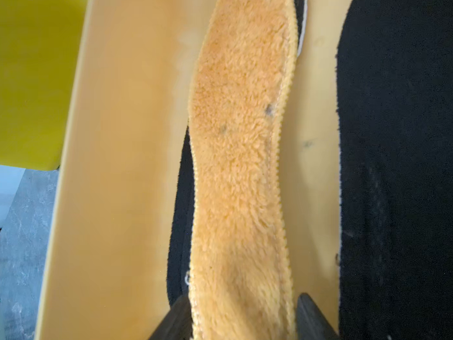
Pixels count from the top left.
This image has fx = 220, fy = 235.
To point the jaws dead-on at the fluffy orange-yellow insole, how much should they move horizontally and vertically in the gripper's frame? Left 0.000 metres and up 0.007 metres.
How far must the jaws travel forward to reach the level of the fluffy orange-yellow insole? Approximately 0.012 metres.
